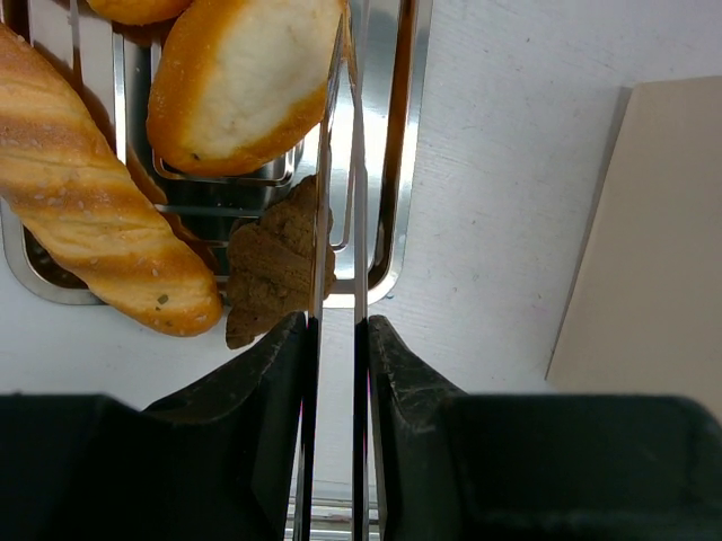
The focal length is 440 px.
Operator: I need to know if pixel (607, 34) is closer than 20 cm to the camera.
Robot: no
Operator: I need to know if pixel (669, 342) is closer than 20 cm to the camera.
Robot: no
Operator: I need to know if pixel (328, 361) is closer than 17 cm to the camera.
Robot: no
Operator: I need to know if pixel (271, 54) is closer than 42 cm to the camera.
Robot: yes
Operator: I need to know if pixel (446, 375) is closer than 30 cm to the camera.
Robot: no
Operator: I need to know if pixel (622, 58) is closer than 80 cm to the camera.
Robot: yes
